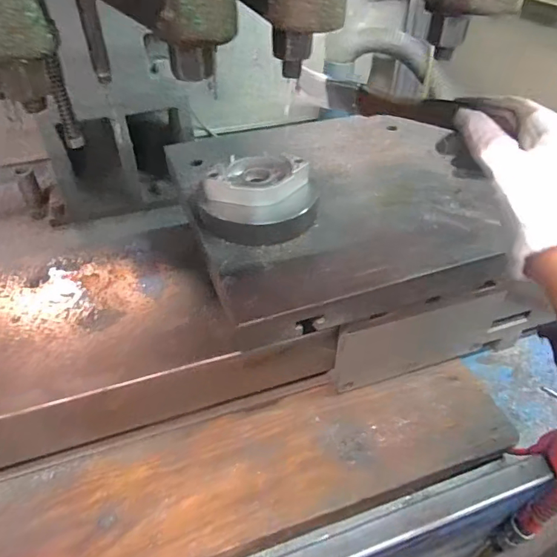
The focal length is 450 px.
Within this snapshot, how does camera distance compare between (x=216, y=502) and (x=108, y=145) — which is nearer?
(x=216, y=502)

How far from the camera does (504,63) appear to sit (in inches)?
28.69

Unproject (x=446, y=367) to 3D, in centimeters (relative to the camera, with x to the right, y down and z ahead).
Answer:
(19.2, 10.1, 51.8)

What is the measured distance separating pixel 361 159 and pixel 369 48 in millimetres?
418

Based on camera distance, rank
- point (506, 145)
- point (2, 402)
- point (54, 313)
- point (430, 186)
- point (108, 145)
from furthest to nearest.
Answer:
1. point (108, 145)
2. point (430, 186)
3. point (54, 313)
4. point (2, 402)
5. point (506, 145)

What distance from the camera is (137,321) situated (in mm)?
441

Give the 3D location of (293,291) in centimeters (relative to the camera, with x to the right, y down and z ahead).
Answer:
(1.3, 1.1, 37.5)

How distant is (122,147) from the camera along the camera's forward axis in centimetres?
72.6

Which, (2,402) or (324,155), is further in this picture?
(324,155)

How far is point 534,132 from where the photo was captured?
26.6 centimetres

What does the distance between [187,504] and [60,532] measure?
106 mm

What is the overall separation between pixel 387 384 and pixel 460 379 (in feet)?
0.28

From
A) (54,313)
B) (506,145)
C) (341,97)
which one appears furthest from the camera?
(54,313)

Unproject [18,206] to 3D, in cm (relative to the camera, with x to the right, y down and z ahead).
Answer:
(-47.1, -13.1, 82.3)

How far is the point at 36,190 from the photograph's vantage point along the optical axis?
0.80m

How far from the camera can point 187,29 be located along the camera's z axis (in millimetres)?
163

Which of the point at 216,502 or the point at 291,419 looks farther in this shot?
the point at 291,419

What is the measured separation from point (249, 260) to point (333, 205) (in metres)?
0.12

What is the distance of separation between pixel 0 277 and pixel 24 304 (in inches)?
2.35

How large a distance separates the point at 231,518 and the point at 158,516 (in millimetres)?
64

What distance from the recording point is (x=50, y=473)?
41.6cm

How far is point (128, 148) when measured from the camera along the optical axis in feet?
2.39

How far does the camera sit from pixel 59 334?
0.43 metres
